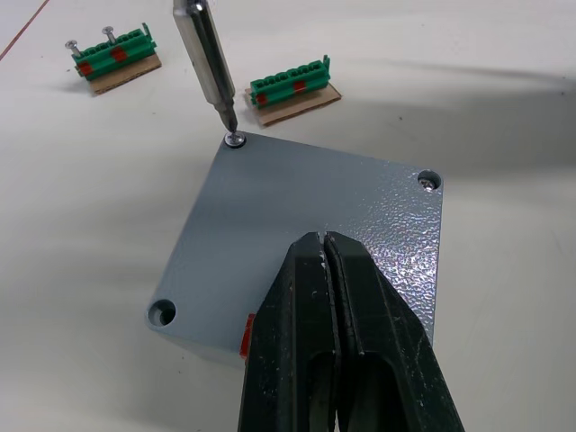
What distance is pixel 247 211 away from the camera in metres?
0.110

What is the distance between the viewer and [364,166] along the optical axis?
120mm

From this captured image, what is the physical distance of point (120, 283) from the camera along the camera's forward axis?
16.0cm

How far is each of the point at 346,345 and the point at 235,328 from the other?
0.133ft

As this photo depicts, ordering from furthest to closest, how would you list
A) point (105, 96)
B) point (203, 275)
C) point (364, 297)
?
point (105, 96) → point (203, 275) → point (364, 297)

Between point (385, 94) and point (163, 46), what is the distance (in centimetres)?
15.4

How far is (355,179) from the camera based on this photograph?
0.117 meters

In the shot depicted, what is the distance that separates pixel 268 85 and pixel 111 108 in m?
0.101

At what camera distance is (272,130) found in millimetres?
202

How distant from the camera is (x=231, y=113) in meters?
0.114

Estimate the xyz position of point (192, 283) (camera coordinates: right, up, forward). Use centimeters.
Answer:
(-2.7, -1.9, 10.0)

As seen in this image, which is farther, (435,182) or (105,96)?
(105,96)

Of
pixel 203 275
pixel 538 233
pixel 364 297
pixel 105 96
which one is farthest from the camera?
pixel 105 96

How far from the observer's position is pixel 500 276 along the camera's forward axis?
0.519ft

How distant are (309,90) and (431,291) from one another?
0.460ft

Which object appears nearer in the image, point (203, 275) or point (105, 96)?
point (203, 275)

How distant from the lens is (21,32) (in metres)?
0.253

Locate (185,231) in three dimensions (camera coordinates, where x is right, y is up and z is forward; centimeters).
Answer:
(-3.1, -0.5, 10.7)

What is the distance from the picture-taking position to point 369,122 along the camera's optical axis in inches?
8.12

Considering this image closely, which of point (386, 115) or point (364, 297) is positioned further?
point (386, 115)

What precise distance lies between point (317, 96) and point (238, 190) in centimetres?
11.6

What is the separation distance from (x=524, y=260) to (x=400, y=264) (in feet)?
0.315

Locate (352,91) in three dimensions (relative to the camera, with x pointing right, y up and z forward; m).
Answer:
(0.040, 0.077, 0.219)
